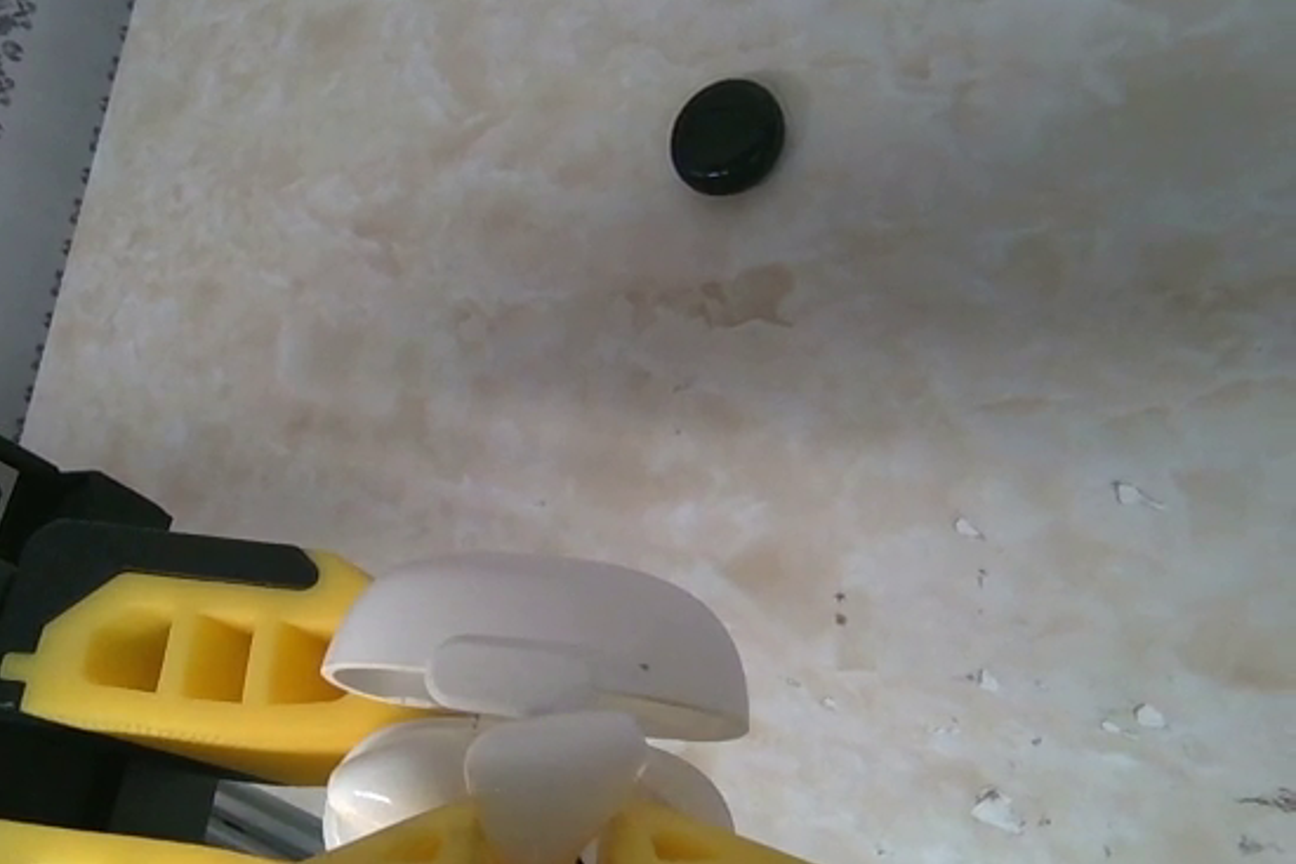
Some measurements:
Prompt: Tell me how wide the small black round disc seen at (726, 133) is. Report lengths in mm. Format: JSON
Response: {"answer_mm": 48}

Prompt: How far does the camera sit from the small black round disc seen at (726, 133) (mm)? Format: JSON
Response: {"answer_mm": 385}

